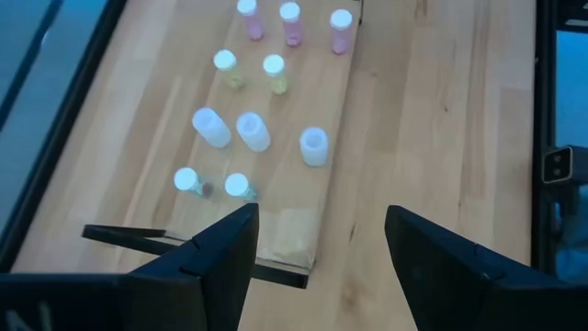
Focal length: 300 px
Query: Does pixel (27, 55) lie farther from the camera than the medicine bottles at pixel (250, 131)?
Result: yes
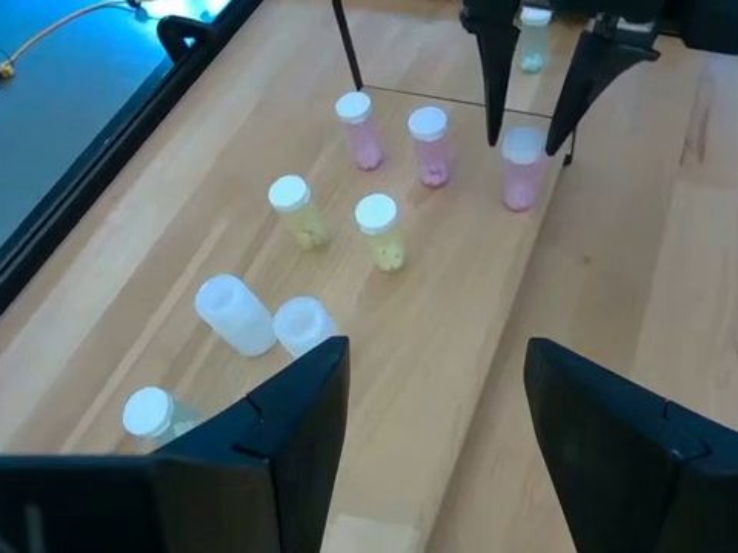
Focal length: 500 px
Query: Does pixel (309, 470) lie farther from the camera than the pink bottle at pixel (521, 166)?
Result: no
